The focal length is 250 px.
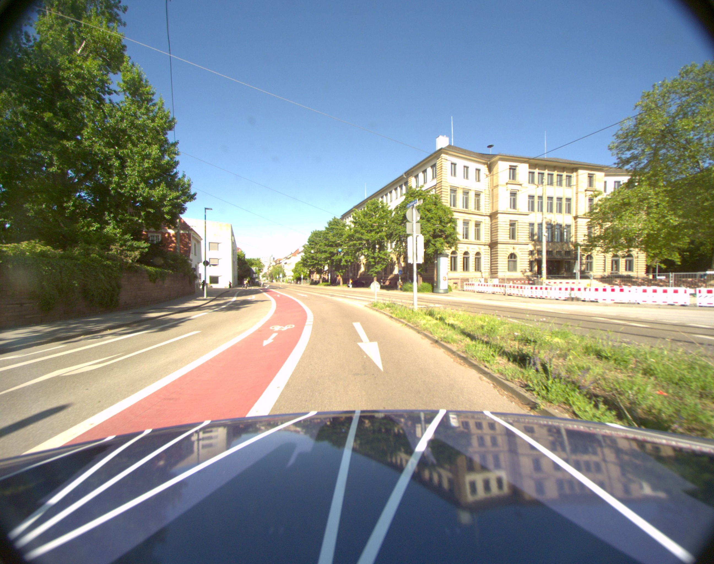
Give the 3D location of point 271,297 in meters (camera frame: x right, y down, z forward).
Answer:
(-8.55, 1.28, 24.76)

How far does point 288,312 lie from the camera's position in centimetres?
1350

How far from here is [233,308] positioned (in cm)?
1684

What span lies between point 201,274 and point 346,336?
5434cm

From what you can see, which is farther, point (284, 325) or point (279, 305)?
point (279, 305)

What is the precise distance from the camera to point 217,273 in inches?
2058

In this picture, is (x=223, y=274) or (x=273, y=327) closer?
(x=273, y=327)

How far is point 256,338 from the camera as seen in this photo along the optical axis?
25.2ft

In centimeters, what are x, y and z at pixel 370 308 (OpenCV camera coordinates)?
(66, 128, 1345)

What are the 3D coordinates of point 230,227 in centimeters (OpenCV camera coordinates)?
(-2703, -1202, 5308)

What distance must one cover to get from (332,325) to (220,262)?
5208cm

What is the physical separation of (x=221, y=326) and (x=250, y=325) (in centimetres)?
115

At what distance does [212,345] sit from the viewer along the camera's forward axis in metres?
7.00

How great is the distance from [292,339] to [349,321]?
3.17 m

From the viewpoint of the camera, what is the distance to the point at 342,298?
21.6m

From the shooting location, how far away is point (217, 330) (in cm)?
926

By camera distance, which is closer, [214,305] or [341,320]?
[341,320]

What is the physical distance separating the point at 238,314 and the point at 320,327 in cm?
681

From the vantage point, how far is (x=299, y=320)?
10.8m

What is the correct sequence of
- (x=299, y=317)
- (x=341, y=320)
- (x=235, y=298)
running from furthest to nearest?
(x=235, y=298), (x=299, y=317), (x=341, y=320)

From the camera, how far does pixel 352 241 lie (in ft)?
144

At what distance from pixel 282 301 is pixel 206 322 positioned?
9.27m

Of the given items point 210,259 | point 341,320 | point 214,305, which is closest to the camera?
point 341,320
